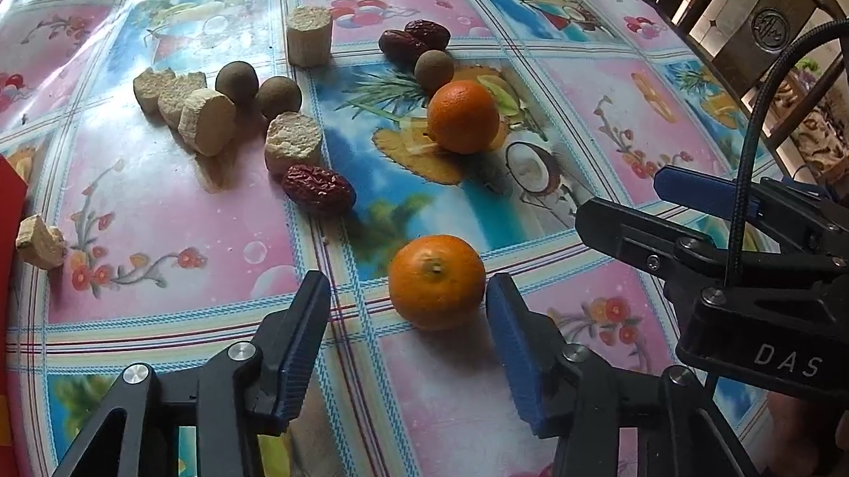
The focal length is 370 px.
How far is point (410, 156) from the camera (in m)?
0.175
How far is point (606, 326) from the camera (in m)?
0.140
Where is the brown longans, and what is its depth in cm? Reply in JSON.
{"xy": [434, 71], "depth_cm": 18.9}
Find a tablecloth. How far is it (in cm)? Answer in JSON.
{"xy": [169, 185], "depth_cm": 14.7}
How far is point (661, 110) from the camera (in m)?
0.236
